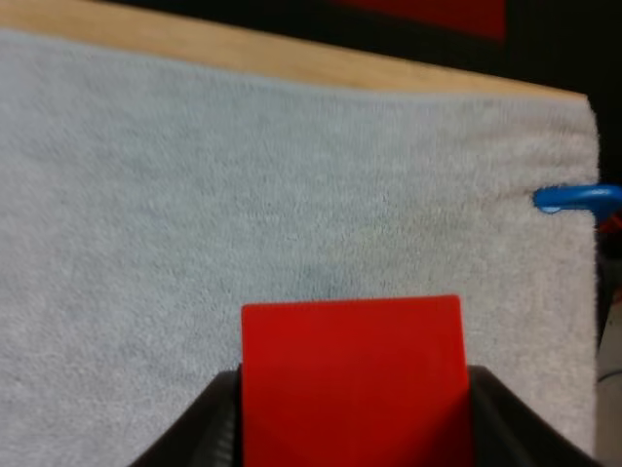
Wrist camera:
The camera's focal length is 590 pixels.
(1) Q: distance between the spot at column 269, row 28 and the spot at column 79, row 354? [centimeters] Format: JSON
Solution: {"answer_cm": 23}
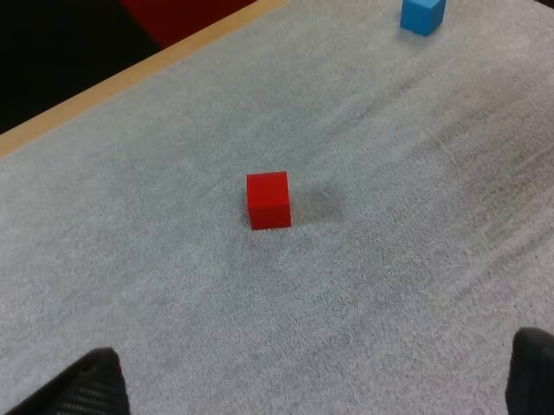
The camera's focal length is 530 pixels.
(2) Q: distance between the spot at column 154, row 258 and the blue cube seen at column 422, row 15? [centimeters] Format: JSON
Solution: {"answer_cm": 41}
